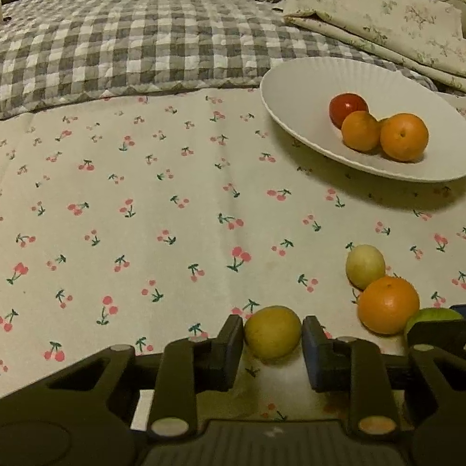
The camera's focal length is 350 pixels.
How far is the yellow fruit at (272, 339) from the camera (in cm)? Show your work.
Real size ≈ 2.7 cm
Opposite edges: (272, 305), (272, 363)
Apparent size = 363 - 305 = 58 px
Distance from the camera = focal length * real size / apparent size = 350 * 2.7 / 58 = 16.3 cm
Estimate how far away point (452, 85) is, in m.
0.394
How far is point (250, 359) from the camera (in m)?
0.174
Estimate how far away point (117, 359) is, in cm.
8.5
